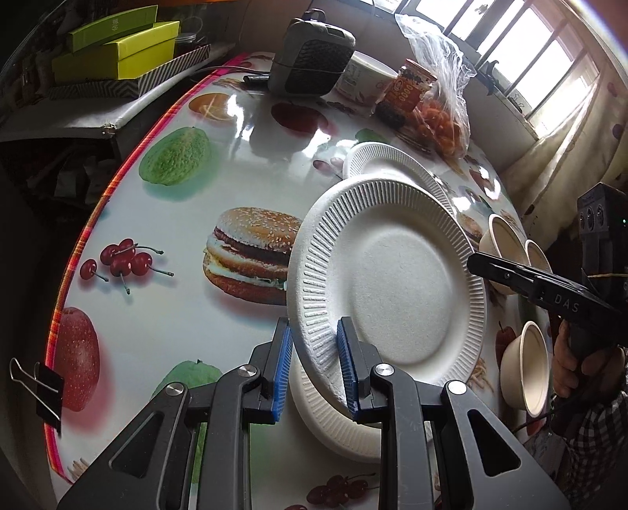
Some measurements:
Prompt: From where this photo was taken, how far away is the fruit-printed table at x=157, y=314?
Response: Around 5.4 inches

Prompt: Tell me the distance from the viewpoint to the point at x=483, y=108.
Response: Around 18.9 inches

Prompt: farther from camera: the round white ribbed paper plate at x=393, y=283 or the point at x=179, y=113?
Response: The point at x=179, y=113

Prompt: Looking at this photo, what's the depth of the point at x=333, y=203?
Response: Around 5.4 inches

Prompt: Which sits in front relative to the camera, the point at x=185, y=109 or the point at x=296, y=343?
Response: The point at x=296, y=343

